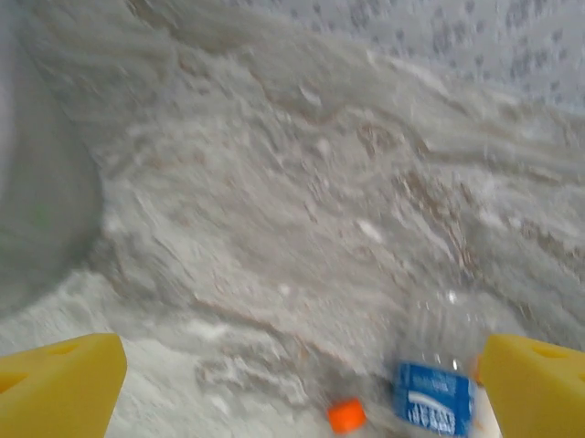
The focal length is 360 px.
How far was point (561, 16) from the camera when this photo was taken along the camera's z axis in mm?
411

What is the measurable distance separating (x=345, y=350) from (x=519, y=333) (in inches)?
7.79

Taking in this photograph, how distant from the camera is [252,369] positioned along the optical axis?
0.326m

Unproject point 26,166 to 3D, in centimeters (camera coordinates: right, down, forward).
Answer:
(-16.2, -3.2, 21.1)

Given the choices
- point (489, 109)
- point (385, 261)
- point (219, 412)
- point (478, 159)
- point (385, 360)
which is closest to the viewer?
point (219, 412)

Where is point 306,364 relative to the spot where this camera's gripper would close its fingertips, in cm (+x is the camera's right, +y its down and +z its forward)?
(0.8, 10.1, 24.3)

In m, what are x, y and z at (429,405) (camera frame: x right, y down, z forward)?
(0.107, 0.151, 0.287)

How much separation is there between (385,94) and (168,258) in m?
0.329

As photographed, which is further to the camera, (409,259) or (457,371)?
(409,259)

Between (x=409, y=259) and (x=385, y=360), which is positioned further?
(x=409, y=259)

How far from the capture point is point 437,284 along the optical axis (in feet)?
1.265

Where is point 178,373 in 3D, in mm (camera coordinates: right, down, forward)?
(-104, 136, 315)

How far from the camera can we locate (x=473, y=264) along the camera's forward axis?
0.401 metres

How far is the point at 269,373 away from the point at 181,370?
78 mm

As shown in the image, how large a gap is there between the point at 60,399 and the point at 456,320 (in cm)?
37.1

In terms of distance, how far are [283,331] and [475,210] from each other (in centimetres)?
26.8

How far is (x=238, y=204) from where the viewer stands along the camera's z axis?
375mm

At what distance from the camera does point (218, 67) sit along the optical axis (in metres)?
0.427

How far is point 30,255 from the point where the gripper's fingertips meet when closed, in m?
0.251

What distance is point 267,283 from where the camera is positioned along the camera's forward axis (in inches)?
13.94

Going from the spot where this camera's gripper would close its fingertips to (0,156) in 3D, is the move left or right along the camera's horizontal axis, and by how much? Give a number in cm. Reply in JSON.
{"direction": "left", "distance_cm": 14.9}

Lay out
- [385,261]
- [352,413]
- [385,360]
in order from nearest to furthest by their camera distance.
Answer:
[352,413] → [385,360] → [385,261]

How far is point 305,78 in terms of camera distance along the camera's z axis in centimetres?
44.5

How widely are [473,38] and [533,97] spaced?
13.4 cm

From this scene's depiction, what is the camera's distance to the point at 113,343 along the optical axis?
90mm

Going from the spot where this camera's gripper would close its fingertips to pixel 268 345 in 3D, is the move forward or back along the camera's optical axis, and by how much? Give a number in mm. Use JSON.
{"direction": "forward", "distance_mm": 243}

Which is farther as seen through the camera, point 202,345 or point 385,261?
point 385,261
